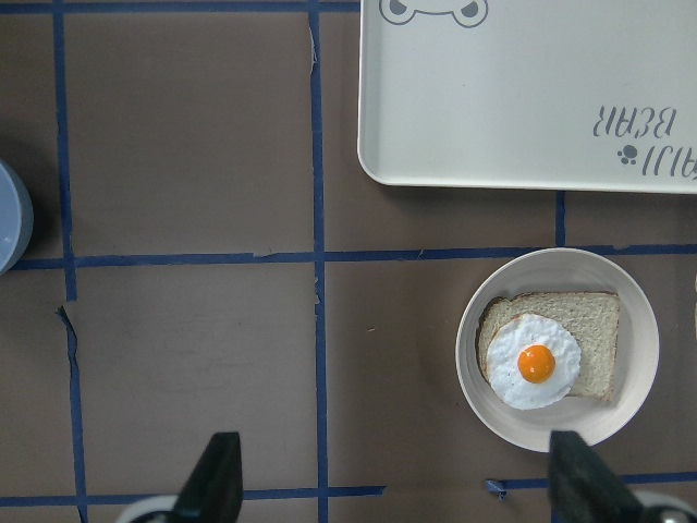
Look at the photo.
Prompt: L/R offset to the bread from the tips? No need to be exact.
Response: 22 cm right

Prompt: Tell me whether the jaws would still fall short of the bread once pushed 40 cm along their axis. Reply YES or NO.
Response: NO

